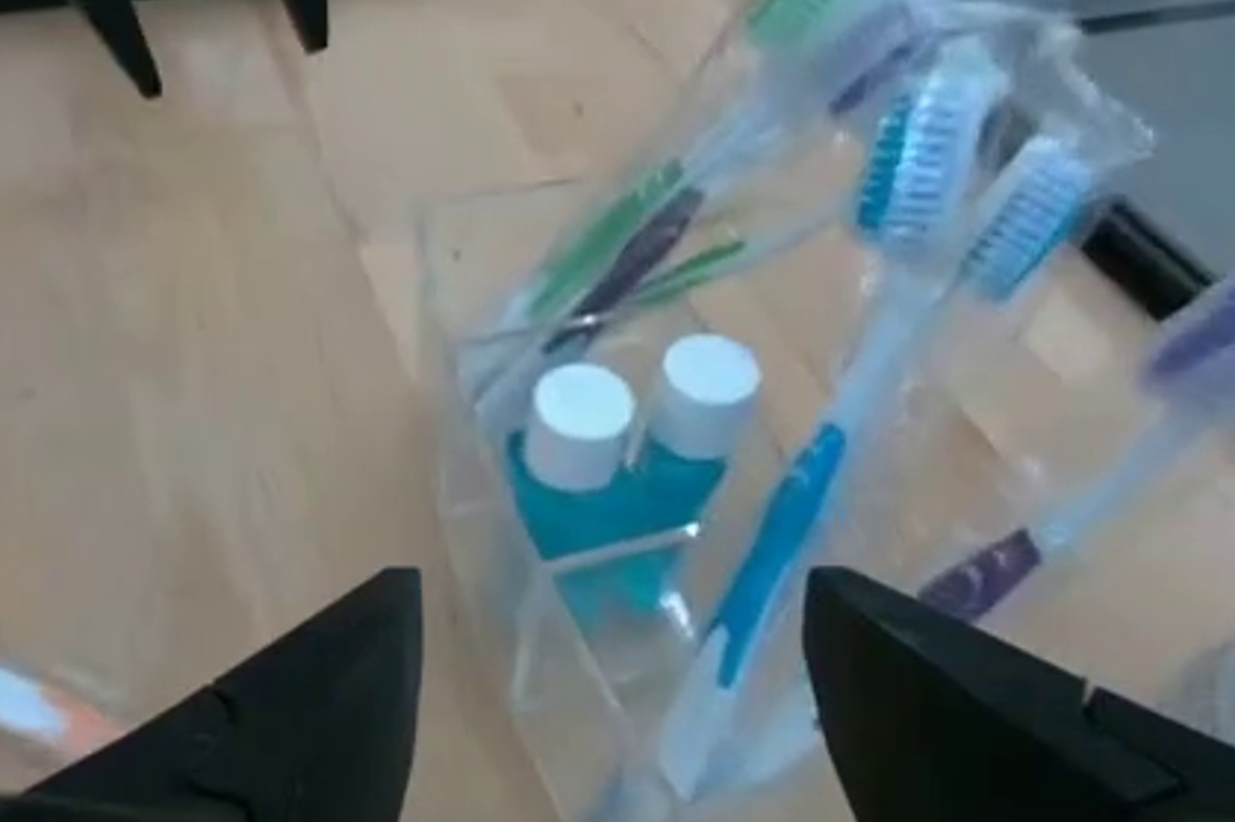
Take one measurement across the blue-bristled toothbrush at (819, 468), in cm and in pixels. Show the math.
Actual size ≈ 16.0 cm
Edges: (718, 747), (975, 41)
Apparent size = √((975 − 718)² + (747 − 41)²) = 751 px
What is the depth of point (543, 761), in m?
0.26
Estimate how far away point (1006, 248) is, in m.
0.18
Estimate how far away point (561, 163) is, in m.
0.42
